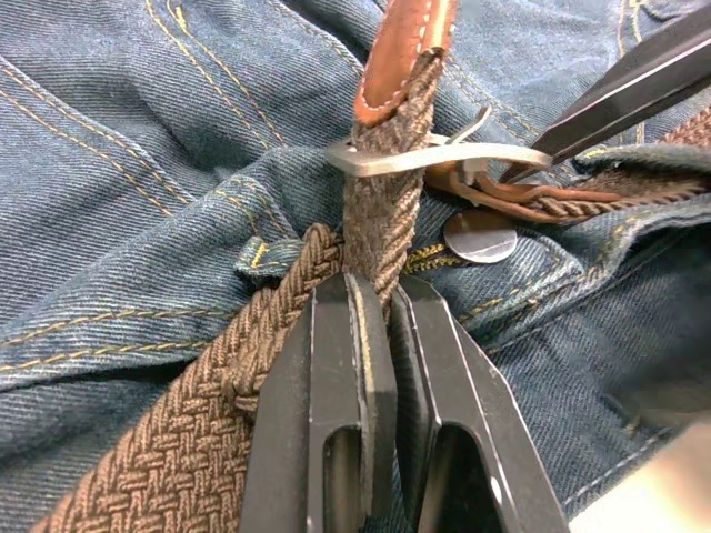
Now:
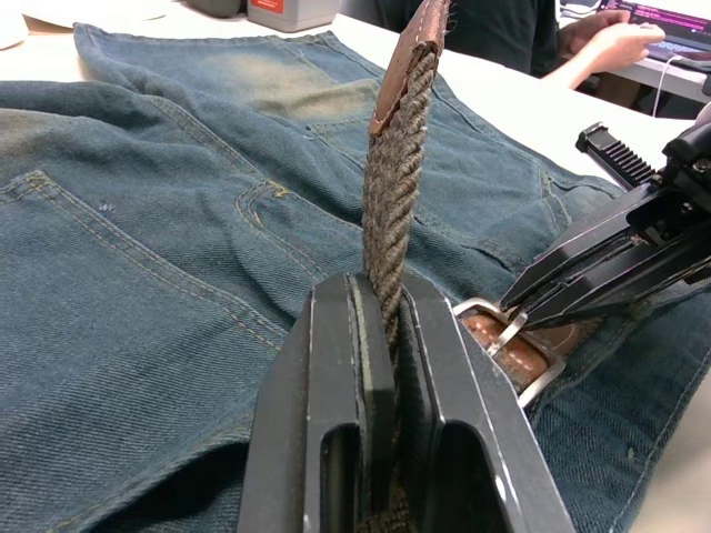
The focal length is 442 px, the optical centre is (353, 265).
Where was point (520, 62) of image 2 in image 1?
out of view
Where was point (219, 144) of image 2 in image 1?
out of view
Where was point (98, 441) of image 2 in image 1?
out of view
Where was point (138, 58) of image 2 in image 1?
out of view
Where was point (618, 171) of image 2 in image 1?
out of view
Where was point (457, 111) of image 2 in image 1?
out of view
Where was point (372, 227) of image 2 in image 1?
on the gripper
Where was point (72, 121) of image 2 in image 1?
out of view
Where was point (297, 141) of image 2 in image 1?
out of view
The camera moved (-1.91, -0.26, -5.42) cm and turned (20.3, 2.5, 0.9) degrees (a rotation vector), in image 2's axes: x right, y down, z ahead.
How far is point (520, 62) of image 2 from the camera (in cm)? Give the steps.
Match in image 1: out of view, so can't triangulate
Depth ≈ 81.1 cm
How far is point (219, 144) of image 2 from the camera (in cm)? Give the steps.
Match in image 1: out of view, so can't triangulate
Depth ≈ 28.9 cm
